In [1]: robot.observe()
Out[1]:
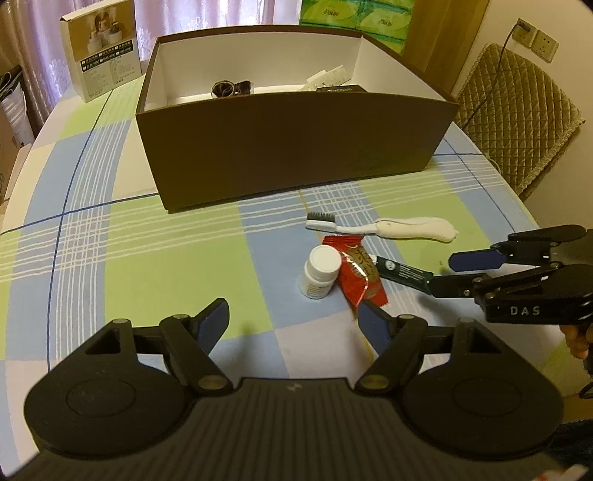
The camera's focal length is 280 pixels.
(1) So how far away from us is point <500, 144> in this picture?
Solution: Approximately 67.8 cm
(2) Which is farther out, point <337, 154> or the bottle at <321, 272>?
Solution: Point <337, 154>
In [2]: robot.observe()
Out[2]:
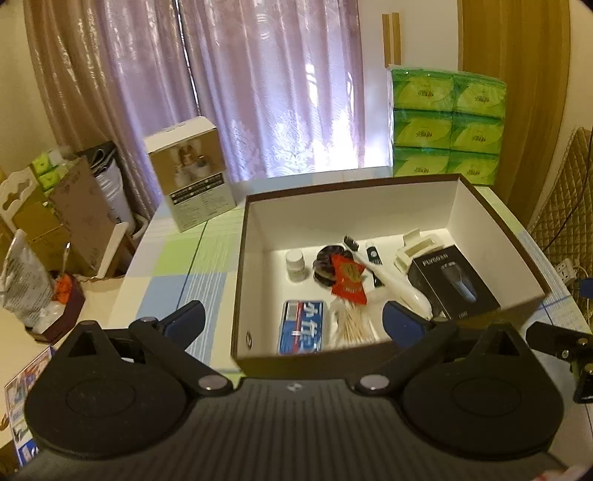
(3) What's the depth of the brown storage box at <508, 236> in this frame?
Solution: Approximately 28.0 cm
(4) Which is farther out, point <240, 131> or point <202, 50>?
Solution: Point <240, 131>
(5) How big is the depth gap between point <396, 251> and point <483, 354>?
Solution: Approximately 36.8 cm
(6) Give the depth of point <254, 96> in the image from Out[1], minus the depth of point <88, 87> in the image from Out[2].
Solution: -76.5 cm
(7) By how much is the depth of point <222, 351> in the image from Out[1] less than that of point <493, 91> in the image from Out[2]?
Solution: 20.1 cm
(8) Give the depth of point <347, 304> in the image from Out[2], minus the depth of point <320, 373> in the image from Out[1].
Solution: 14.4 cm
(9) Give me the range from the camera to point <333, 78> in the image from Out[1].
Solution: Approximately 37.0 cm
